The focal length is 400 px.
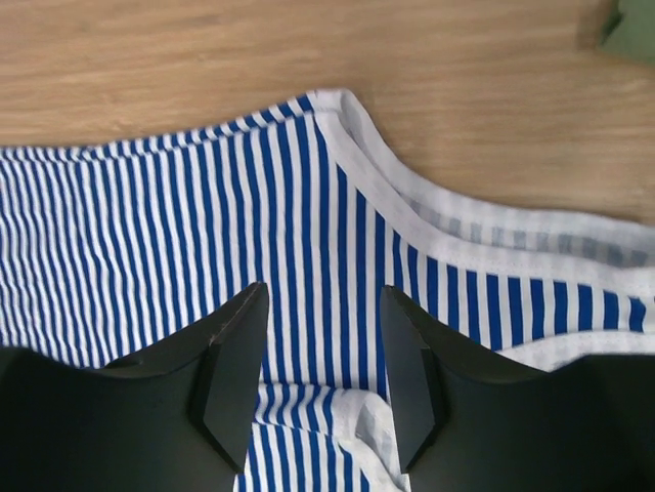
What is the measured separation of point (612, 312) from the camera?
17.1 centimetres

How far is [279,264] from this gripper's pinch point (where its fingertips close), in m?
0.070

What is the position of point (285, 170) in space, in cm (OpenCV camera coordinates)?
(-2.2, -3.8, 20.4)

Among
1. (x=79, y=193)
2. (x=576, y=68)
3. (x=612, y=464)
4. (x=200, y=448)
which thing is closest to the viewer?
(x=612, y=464)

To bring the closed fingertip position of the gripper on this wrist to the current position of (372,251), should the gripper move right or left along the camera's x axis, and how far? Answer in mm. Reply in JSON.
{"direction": "right", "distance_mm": 24}

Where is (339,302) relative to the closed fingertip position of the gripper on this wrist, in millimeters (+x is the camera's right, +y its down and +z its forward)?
(8, 12, 60)

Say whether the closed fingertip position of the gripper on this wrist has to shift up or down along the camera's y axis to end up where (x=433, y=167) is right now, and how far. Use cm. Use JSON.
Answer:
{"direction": "up", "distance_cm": 5.4}

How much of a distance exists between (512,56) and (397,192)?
73 millimetres

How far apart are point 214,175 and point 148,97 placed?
0.058 m

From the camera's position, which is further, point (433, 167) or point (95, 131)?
point (95, 131)

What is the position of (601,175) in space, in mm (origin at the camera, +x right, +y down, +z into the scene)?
(112, -29, 164)

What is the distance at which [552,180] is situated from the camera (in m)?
0.169

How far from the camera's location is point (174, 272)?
0.779 feet

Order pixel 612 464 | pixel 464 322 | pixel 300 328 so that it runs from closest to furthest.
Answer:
pixel 612 464 → pixel 464 322 → pixel 300 328

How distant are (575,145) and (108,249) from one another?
0.848ft

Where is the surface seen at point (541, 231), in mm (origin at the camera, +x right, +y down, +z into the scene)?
(93, -6, 173)

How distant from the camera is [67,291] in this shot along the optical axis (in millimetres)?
268

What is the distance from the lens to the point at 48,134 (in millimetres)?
247

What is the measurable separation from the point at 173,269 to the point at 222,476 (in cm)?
16.7

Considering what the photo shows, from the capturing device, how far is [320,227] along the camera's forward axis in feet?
0.669

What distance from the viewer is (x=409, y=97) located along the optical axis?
0.180 m

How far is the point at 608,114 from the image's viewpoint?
15.9 cm

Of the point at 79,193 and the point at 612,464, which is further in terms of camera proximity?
the point at 79,193

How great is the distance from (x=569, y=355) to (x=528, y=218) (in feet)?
0.215

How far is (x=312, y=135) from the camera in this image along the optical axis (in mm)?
193

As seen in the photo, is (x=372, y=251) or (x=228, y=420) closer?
(x=228, y=420)

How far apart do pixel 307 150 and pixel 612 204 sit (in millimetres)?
135
